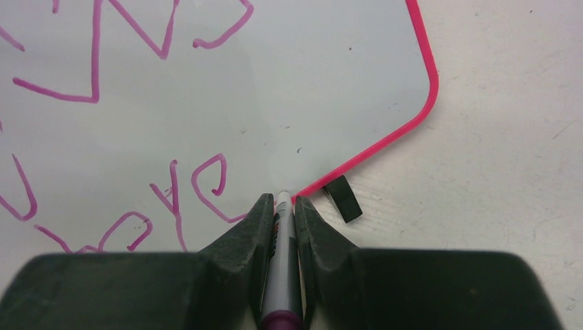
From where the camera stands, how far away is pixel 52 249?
17.2cm

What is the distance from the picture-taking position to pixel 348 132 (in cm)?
18.6

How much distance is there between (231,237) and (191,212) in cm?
10.3

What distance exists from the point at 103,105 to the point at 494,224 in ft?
0.777

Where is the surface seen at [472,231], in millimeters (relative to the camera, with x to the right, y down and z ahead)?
(116, 43, 191)

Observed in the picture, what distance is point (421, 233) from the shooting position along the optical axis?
0.645 feet

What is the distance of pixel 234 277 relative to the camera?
0.043 m

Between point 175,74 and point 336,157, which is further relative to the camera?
point 336,157

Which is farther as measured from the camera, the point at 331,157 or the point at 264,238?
the point at 331,157

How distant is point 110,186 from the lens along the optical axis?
0.166 metres

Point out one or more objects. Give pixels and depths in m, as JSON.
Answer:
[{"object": "board", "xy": [310, 90], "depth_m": 0.171}, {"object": "small black clip", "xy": [342, 198], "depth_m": 0.186}, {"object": "grey marker", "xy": [281, 261], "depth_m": 0.092}]

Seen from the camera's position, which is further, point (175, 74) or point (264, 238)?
point (175, 74)

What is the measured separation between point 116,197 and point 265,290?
13.0 cm

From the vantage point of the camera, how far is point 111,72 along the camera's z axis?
0.144 m

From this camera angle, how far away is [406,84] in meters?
0.183

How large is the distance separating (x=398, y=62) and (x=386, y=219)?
0.101 metres

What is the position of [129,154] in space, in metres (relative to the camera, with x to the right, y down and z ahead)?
(-0.088, -0.005, 0.161)

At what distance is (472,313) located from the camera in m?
0.029
